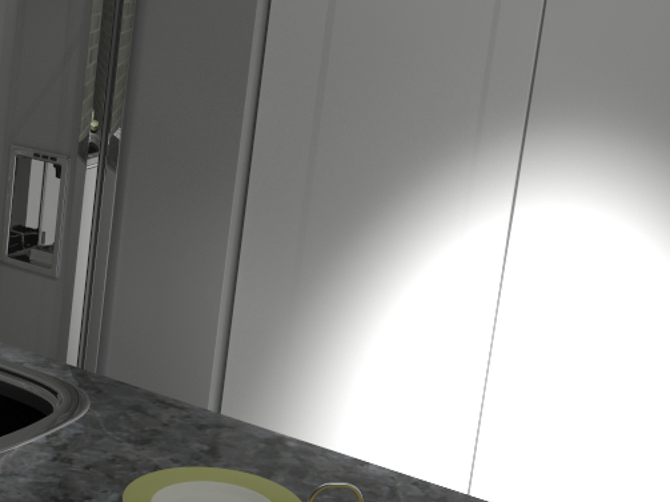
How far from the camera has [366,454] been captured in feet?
9.18

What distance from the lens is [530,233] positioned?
2.55 meters

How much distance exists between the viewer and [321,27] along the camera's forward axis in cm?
273

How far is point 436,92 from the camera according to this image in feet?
8.57

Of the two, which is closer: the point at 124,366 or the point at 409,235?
the point at 409,235

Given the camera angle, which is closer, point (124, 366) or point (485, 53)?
point (485, 53)

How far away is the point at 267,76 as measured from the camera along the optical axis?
9.22ft

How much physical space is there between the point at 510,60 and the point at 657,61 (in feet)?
1.02

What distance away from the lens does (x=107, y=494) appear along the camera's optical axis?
56.2 inches

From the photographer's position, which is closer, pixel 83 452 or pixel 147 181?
pixel 83 452

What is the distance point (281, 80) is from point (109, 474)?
148cm

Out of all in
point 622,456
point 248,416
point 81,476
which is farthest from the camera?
point 248,416

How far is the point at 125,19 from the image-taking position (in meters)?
2.91

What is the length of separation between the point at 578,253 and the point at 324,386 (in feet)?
2.32

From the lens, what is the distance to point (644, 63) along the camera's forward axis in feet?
7.85

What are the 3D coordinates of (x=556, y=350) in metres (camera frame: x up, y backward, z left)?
(-0.21, -2.55, -0.47)

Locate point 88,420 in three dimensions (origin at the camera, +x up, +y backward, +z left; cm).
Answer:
(-24, -166, 34)

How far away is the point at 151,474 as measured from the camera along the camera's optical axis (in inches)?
57.7

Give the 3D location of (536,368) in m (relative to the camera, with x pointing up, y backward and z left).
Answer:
(-0.25, -2.58, -0.43)

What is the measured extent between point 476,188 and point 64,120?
3.74ft

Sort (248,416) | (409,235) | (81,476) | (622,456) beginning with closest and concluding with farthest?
1. (81,476)
2. (622,456)
3. (409,235)
4. (248,416)

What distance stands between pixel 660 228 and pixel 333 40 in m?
0.85

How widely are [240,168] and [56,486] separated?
1.49 meters
